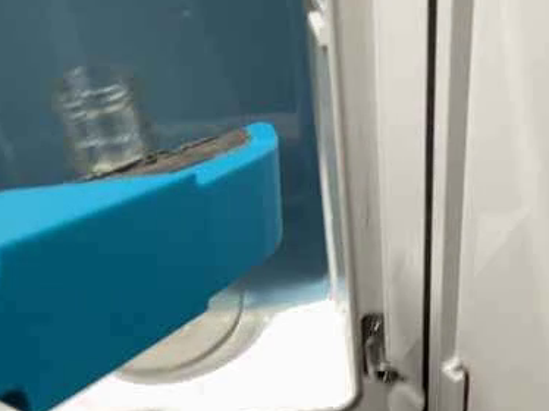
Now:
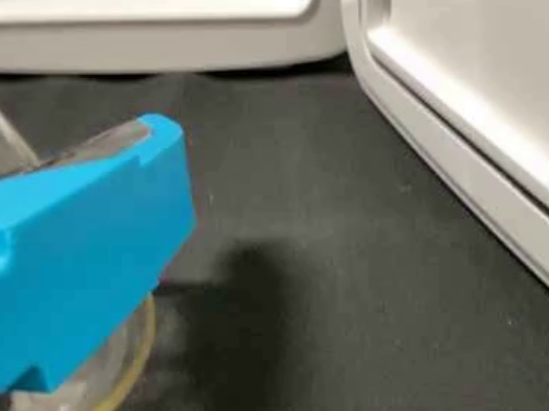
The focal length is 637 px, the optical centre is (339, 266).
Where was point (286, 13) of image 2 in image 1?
[327, 410]
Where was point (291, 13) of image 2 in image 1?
[332, 410]
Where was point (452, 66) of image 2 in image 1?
out of view
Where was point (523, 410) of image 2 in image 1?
out of view
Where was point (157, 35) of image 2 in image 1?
out of view
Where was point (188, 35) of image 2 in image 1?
out of view
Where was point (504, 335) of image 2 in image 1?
out of view
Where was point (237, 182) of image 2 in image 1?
out of view
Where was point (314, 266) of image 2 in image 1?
out of view
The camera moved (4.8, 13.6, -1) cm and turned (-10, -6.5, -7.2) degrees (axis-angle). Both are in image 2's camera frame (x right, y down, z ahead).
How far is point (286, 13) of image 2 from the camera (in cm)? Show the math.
Same point in image 1: (327, 410)
Lens distortion: small
Without the rotation = (327, 410) rotated by (10, 6.5, 7.2) degrees = (388, 299)
Disparity in y = 299 - 13 = 286 px
Pixels from centre = 299 - 266 = 33 px
Depth = (focal length · move down - pixels from centre · move ahead) / disparity = (637 · 13.6 - 33 · (-1)) / 286 = (8663.2 - (-33)) / 286 = 8696.2 / 286 = 30.4 cm
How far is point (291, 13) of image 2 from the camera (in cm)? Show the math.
Same point in image 1: (332, 410)
Lens distortion: small
Without the rotation = (332, 410) rotated by (10, 6.5, 7.2) degrees = (393, 300)
Disparity in y = 300 - 13 = 287 px
Pixels from centre = 300 - 266 = 34 px
Depth = (focal length · move down - pixels from centre · move ahead) / disparity = (637 · 13.6 - 34 · (-1)) / 287 = (8663.2 - (-34)) / 287 = 8697.2 / 287 = 30.3 cm
